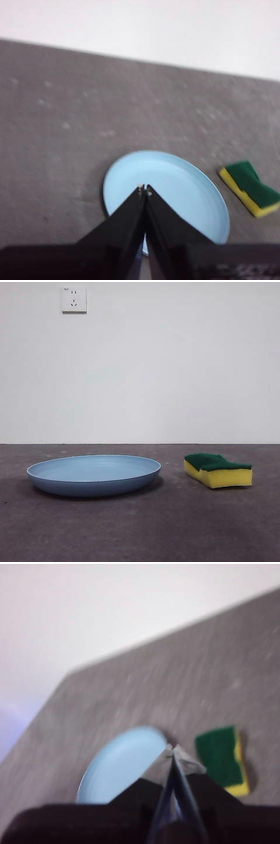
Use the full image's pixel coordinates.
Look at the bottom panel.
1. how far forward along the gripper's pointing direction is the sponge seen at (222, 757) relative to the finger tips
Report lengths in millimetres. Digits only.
205
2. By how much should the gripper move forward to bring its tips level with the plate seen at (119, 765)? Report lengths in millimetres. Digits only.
328
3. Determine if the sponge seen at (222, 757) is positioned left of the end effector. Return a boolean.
False
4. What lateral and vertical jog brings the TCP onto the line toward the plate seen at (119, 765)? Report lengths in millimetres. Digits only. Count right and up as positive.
-106, -232
